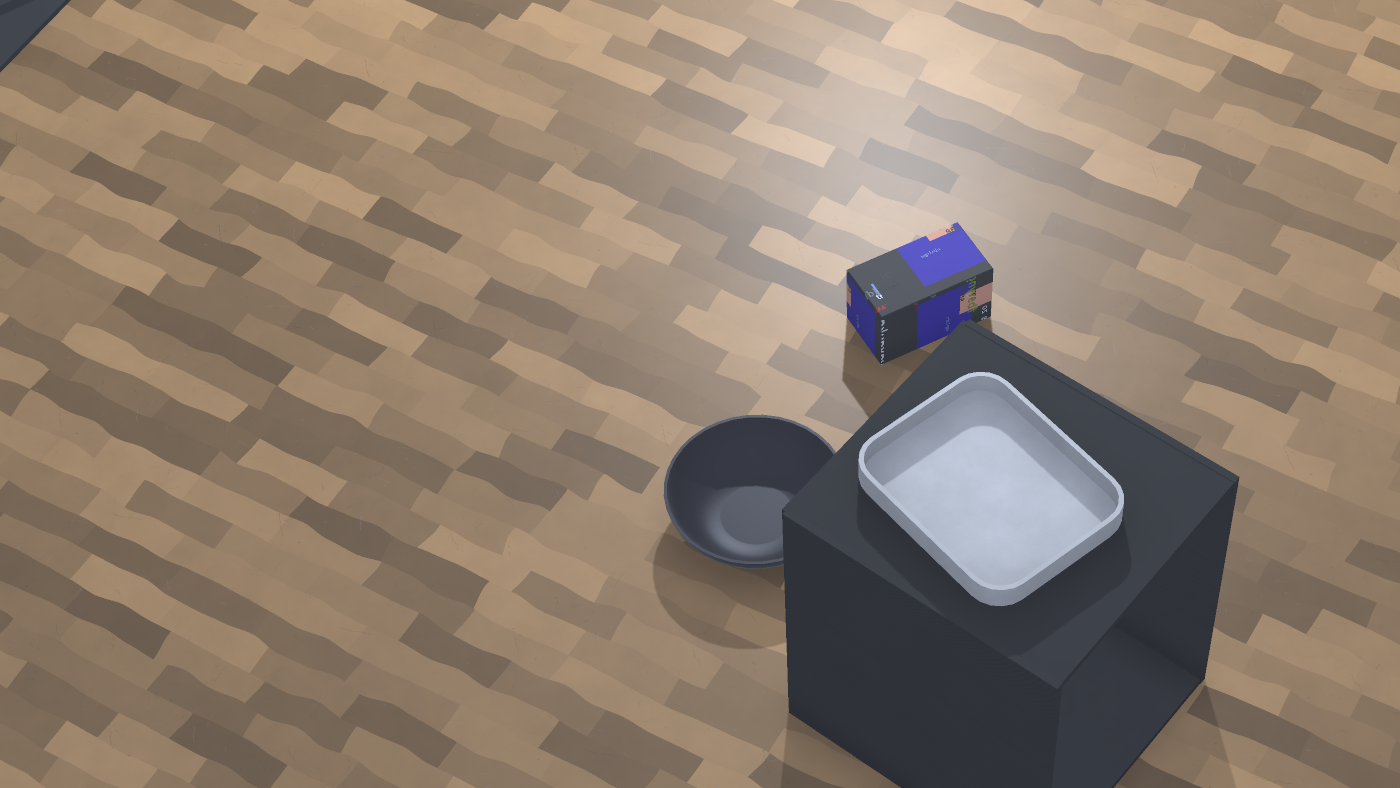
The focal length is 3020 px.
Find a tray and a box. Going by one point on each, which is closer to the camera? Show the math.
Tray: pixel (990, 488), depth ~ 244.6 cm
Box: pixel (919, 292), depth ~ 287.7 cm
Comparison: 244.6 < 287.7
Answer: tray
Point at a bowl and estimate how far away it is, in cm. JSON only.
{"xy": [741, 486], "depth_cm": 283.4}
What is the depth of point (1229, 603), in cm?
273.7
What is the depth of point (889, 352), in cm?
291.0
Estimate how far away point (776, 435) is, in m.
2.84
